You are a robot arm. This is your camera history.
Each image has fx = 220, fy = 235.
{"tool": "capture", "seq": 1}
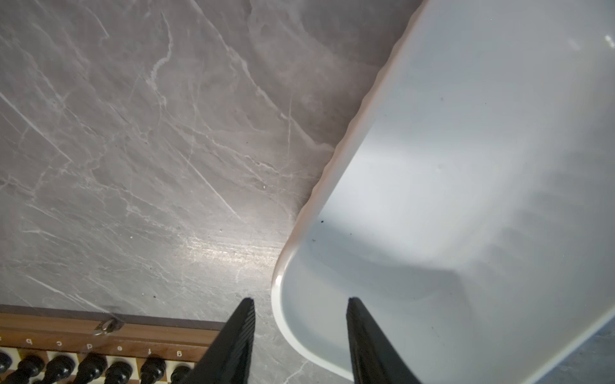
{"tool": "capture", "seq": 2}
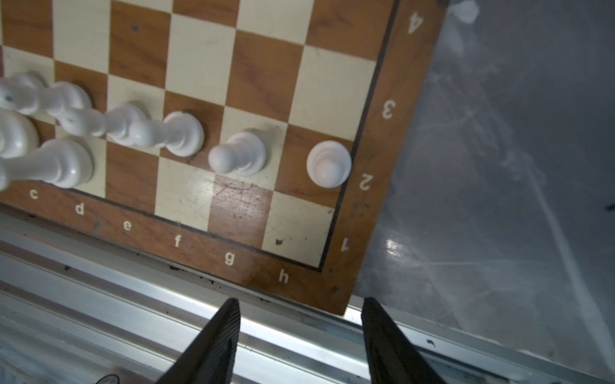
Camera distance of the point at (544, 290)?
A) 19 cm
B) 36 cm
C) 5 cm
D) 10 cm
D) 10 cm
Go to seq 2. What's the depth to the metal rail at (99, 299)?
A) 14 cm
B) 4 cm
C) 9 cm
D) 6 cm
A) 14 cm
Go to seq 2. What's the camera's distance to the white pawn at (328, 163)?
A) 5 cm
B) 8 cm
B) 8 cm
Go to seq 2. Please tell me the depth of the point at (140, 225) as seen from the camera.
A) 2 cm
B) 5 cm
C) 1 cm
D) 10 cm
D) 10 cm
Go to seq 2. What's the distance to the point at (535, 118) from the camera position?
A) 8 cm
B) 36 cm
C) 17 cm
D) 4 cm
A) 8 cm
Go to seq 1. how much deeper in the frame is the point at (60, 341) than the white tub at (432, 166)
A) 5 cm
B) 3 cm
B) 3 cm
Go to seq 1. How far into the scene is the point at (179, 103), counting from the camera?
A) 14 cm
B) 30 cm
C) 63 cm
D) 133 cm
A) 14 cm
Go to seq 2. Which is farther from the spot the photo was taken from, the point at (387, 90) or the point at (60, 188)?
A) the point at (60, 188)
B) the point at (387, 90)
A) the point at (60, 188)
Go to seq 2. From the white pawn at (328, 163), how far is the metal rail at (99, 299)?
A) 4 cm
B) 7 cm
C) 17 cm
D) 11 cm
C) 17 cm
